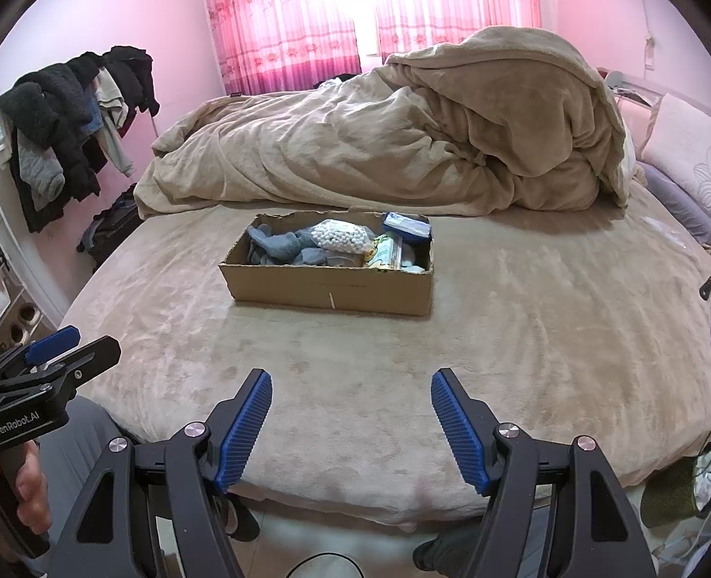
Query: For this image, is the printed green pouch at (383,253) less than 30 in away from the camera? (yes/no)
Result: yes
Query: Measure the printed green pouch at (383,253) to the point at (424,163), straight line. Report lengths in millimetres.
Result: 237 mm
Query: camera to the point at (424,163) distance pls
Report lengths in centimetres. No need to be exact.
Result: 45 cm
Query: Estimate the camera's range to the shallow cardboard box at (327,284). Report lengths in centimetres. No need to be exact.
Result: 31 cm
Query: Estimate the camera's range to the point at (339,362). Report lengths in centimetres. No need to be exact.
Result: 30 cm
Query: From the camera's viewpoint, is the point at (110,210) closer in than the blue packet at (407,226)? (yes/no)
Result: no
